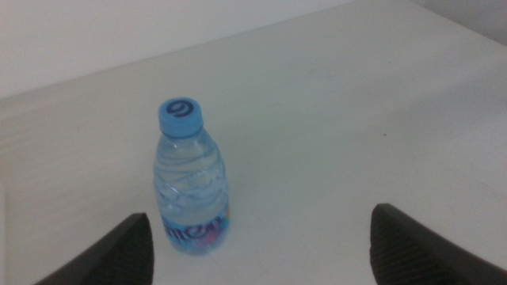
Horizontally, the bottle is offset from the gripper to the left.
Along the tool axis, the bottle sits beyond the tool tip by 16.4 centimetres.
